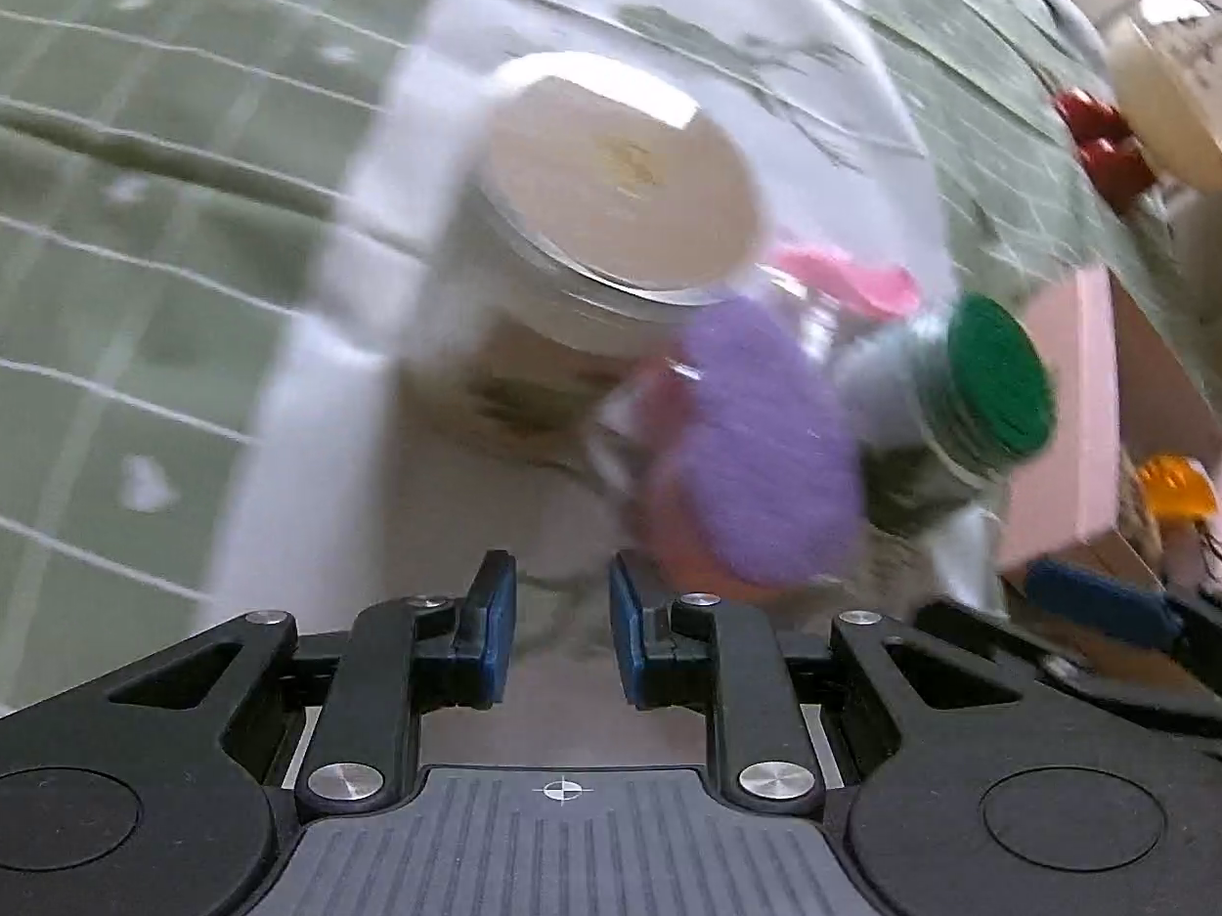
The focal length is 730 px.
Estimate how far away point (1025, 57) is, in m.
0.645
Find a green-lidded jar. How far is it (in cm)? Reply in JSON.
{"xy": [945, 393], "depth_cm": 21.8}
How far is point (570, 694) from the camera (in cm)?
20.2
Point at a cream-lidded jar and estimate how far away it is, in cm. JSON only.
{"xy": [608, 212], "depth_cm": 15.2}
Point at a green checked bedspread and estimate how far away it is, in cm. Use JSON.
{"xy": [81, 172], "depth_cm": 20.5}
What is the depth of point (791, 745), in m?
0.065
